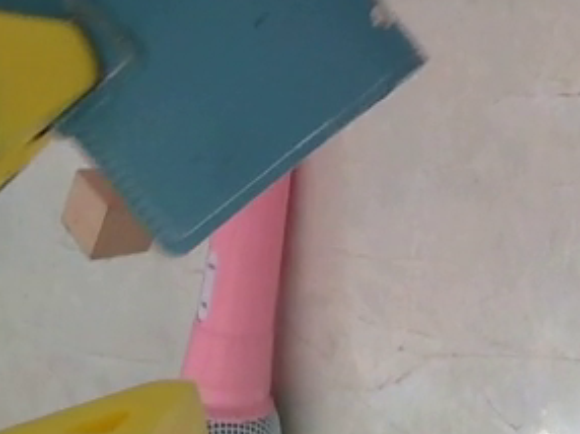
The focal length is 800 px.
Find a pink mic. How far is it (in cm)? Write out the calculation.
Position in the image: (232, 337)
Edges: (187, 354), (273, 356)
Apparent span = sqrt((273 - 187)^2 + (356 - 354)^2) = 86 px
Actual span: about 3.1 cm
Distance from the camera = focal length * actual span / apparent span = 800 * 3.1 / 86 = 28.8 cm
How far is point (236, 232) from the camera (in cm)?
29.4
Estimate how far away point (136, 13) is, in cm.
19.1
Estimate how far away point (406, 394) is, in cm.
28.0
